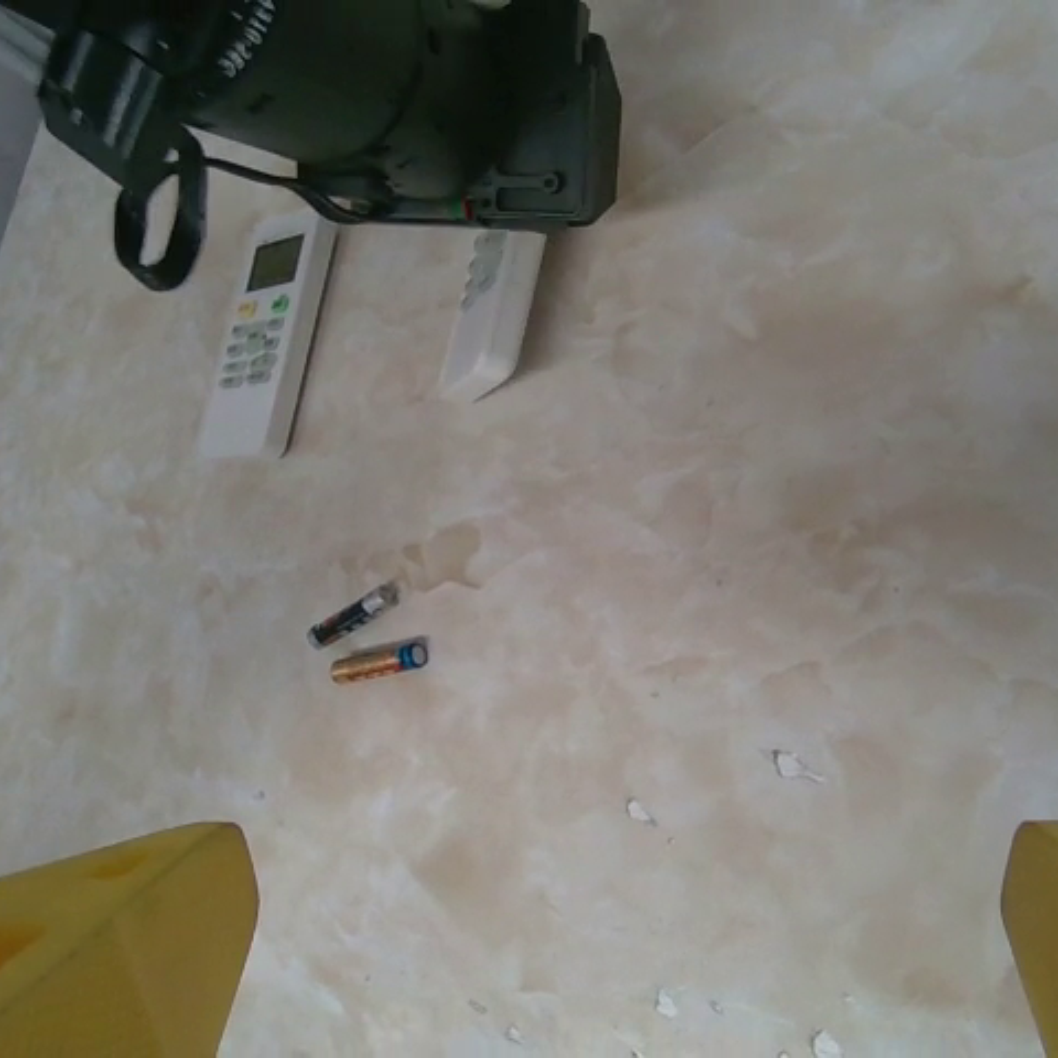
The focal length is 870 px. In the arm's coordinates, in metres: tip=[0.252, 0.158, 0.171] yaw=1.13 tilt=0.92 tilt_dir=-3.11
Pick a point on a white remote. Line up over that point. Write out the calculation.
White remote: at (263, 353)
Where the gripper would land: (945, 849)
Offset right in the picture ≈ -0.281 m
Offset up in the picture ≈ 0.223 m
Picture right, in the arm's axes = (cos(yaw), sin(yaw)) = (cos(1.13), sin(1.13)) = (0.427, 0.904)
Picture up, in the arm's axes = (-sin(yaw), cos(yaw)) = (-0.904, 0.427)
Move = offset right × picture right + offset up × picture up = -0.281 × (0.427, 0.904) + 0.223 × (-0.904, 0.427) = (-0.322, -0.159) m
New position = tip + move = (0.252, 0.158) + (-0.322, -0.159) = (-0.070, -0.001) m
Distance to move = √((-0.322)² + (-0.159)²) = 0.359 m
Lined up before moving (within 0.02 m)? 0.359 ≥ 0.02, so no
